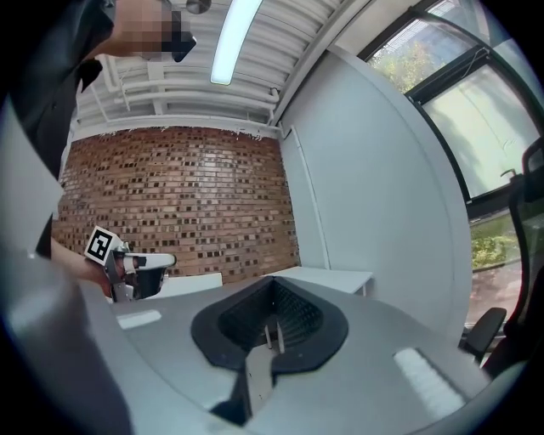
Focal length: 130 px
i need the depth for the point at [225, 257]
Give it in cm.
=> 106.9 centimeters, roughly.
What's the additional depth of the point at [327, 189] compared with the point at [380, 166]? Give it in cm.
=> by 39.7 centimeters
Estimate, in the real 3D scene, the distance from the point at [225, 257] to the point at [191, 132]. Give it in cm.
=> Roughly 145.3 centimeters.
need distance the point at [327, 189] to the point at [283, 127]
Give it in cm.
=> It comes to 118.3 centimeters.
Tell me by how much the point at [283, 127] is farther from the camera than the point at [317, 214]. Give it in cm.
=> Close to 47.5 centimeters.
